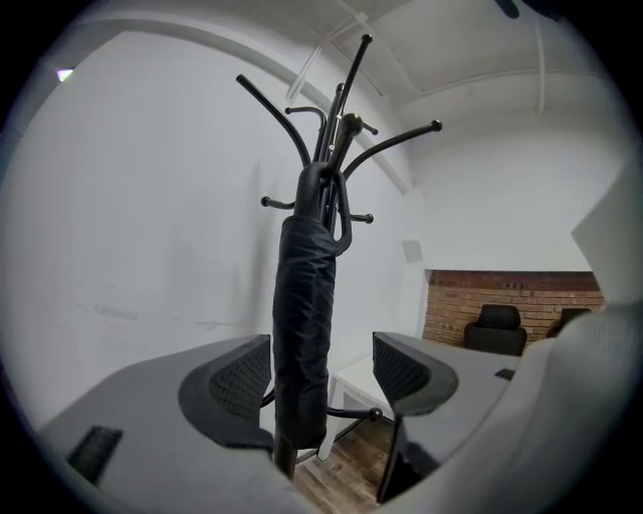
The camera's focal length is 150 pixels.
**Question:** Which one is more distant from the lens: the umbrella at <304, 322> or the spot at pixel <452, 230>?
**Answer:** the spot at pixel <452, 230>

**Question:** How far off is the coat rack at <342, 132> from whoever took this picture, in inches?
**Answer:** Roughly 4.6 in.

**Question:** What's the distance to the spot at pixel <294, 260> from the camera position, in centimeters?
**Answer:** Approximately 13.0 cm.

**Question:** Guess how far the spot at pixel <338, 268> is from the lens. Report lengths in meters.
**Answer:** I'd estimate 0.720 m.

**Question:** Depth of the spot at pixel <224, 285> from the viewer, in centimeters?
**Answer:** Depth: 39.9 cm.

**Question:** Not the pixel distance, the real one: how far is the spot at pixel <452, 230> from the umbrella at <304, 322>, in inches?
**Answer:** Approximately 66.8 in.

